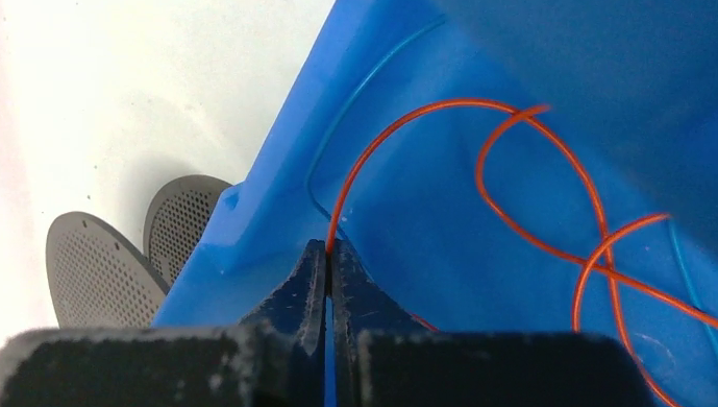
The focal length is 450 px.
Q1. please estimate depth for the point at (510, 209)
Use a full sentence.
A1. The camera's distance to the point at (510, 209) comes out to 138mm.

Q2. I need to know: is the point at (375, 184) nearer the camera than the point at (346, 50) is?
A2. no

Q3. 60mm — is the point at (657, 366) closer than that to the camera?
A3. no

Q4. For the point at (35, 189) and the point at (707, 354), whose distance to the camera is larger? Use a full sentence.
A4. Looking at the point at (35, 189) and the point at (707, 354), the one further back is the point at (35, 189).

